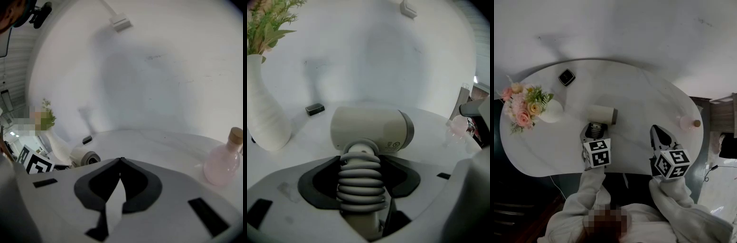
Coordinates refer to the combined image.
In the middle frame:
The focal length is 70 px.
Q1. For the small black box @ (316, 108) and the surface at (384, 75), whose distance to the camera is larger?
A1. surface at (384, 75)

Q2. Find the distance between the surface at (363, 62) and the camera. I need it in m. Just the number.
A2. 0.274

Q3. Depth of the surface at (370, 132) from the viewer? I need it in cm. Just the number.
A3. 10.0

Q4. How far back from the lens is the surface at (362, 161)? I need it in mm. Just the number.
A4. 81

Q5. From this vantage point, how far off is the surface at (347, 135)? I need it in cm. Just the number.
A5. 9.7

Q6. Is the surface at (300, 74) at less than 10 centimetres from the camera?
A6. nope

